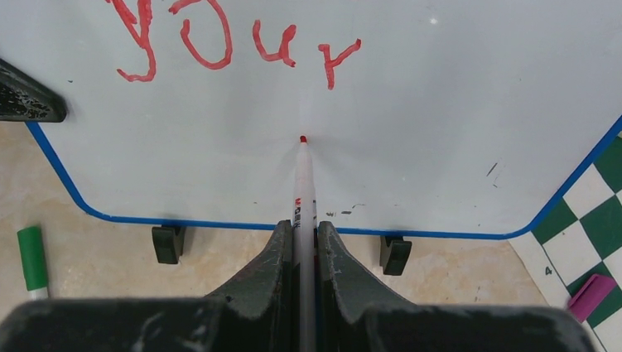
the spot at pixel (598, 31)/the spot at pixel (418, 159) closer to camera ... the spot at pixel (598, 31)
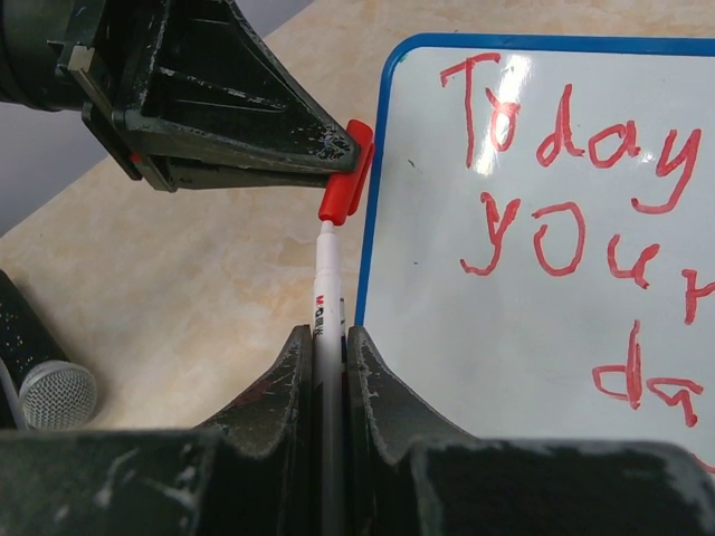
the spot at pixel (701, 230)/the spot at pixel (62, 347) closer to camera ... the spot at pixel (701, 230)
